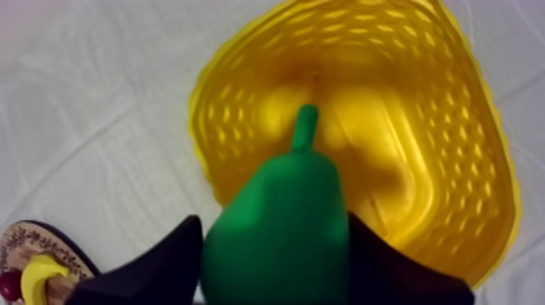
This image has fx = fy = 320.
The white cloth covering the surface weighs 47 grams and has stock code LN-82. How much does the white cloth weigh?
47 grams
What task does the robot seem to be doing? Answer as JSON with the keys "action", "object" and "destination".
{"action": "place", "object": "green pear", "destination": "yellow basket"}
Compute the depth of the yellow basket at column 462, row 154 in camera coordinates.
21.1 cm
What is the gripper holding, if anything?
The gripper is holding a green, pear-shaped object with a stem.
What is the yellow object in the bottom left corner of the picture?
a toy banana
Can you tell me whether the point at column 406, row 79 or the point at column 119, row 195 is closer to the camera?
the point at column 406, row 79
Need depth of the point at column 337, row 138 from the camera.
26.6 cm
